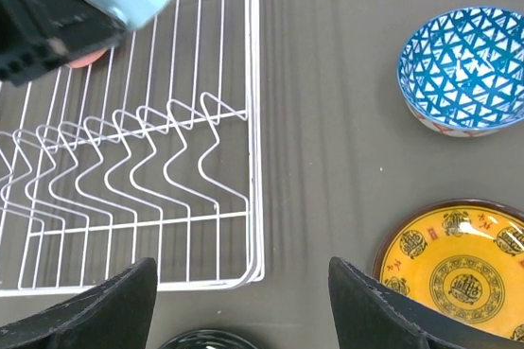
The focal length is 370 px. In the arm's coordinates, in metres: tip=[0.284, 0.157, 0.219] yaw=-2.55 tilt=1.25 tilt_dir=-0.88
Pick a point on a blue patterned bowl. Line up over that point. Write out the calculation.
Blue patterned bowl: at (475, 70)
Spot straight below the gripper: (309, 314)
Offset right in the image ≈ 0.169 m
Offset up in the image ≈ 0.212 m
Image right, in the arm's axes = (cos(yaw), sin(yaw)) = (cos(-2.55), sin(-2.55)) = (-0.830, -0.558)
Image up, in the arm's axes = (-sin(yaw), cos(yaw)) = (0.558, -0.830)
Move = offset right × image right + offset up × image up = 0.169 × (-0.830, -0.558) + 0.212 × (0.558, -0.830) = (-0.022, -0.270) m
Goal = tip + move = (0.284, 0.157) + (-0.022, -0.270) = (0.262, -0.113) m
Length of the move = √((-0.022)² + (-0.270)²) = 0.271 m
Already lined up (within 0.02 m)? 0.271 ≥ 0.02, so no
